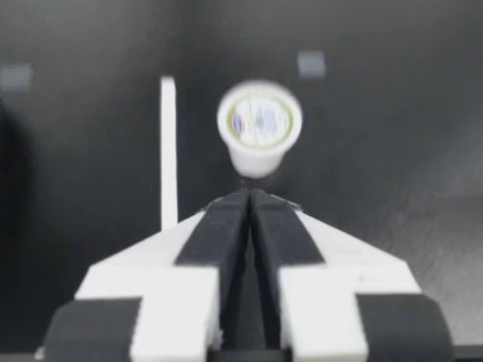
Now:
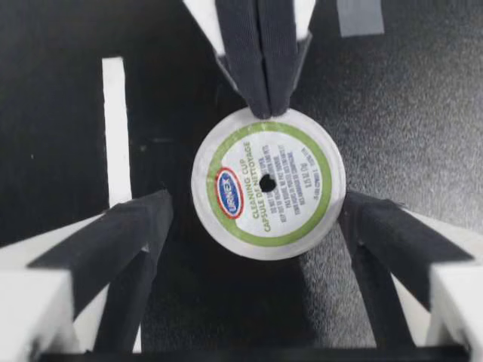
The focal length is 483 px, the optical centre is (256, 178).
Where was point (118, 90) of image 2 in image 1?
[170, 88]
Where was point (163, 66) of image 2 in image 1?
[197, 78]
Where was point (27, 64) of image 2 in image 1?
[117, 75]
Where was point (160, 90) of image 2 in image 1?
[194, 89]
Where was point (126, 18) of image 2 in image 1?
[176, 54]
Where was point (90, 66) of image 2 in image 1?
[154, 77]
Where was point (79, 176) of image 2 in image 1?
[144, 132]
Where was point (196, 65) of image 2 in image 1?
[216, 78]
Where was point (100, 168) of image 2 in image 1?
[157, 128]
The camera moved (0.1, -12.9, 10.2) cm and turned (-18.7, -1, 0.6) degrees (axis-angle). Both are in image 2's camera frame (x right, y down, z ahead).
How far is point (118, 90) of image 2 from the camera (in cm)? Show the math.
Same point in image 1: (170, 88)
Lens distortion: small
With the camera's turn undone = (170, 88) rotated by (18.7, 1, -0.6) degrees = (167, -91)
Disparity in y = -91 - 90 = -181 px
Pixels from centre = -91 - 178 = -269 px
Depth = (focal length · move down - pixels from centre · move ahead) / disparity = (483 · (-12.9) - (-269) · 10.2) / (-181) = (-6230.7 - (-2743.8)) / (-181) = -3486.9 / (-181) = 19.3 cm
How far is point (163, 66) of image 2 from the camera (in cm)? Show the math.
Same point in image 1: (197, 78)
Lens distortion: small
With the camera's turn undone = (197, 78) rotated by (18.7, 1, -0.6) degrees = (196, -104)
Disparity in y = -104 - 66 = -170 px
Pixels from centre = -104 - 178 = -282 px
Depth = (focal length · move down - pixels from centre · move ahead) / disparity = (483 · (-12.9) - (-282) · 10.2) / (-170) = (-6230.7 - (-2876.4)) / (-170) = -3354.3 / (-170) = 19.7 cm
